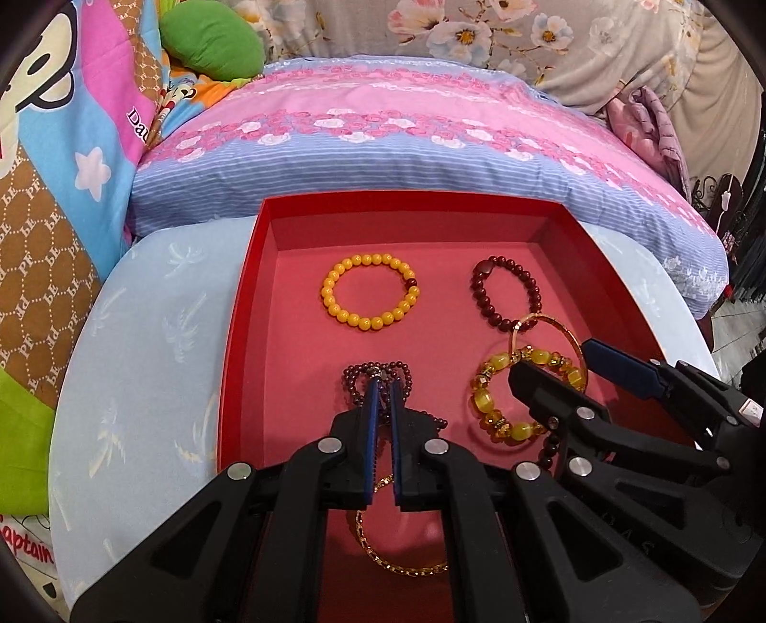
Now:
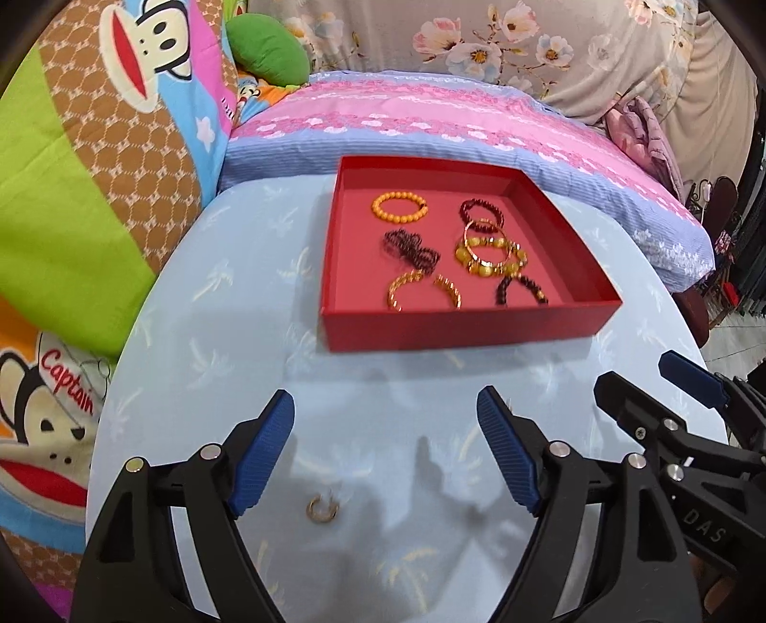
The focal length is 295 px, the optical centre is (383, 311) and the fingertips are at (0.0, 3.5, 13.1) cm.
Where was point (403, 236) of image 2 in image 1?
[376, 374]
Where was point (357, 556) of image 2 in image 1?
out of view
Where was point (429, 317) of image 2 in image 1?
out of view
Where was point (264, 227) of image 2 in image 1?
[159, 339]
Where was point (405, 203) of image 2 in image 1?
[379, 280]
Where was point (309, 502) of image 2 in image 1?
out of view
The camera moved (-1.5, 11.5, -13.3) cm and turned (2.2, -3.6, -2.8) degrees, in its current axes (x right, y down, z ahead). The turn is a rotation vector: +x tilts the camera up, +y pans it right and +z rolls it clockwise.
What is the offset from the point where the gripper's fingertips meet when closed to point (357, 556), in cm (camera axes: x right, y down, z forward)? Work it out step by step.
Same point in image 1: out of view, so can't triangulate
Estimated depth ≈ 12.7 cm
Right of the camera ≈ -1.5 cm
Down from the camera ≈ 14.2 cm
From the fingertips = (right, down, depth) - fingertips = (-1.5, 14.2, 12.7) - (0.0, 3.5, 13.1) = (-1.5, 10.7, -0.4) cm
Between the fingers? no
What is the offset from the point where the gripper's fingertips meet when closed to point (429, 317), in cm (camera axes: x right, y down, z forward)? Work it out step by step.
Same point in image 1: out of view, so can't triangulate
Estimated depth ≈ 18.2 cm
Right of the camera = (x - centre x) × depth / focal length = (429 - 383) × 18.2 / 295 = 2.8 cm
Down from the camera = (y - centre y) × depth / focal length = (317 - 311) × 18.2 / 295 = 0.4 cm
From the fingertips = (right, down, depth) - fingertips = (2.8, 0.4, 18.2) - (0.0, 3.5, 13.1) = (2.8, -3.1, 5.1) cm
Between the fingers? no
